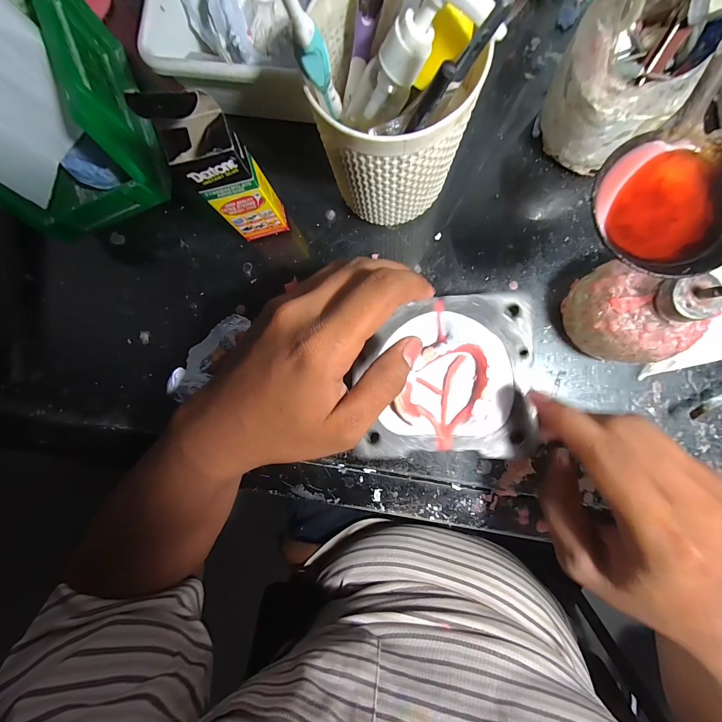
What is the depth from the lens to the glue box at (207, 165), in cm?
21.2
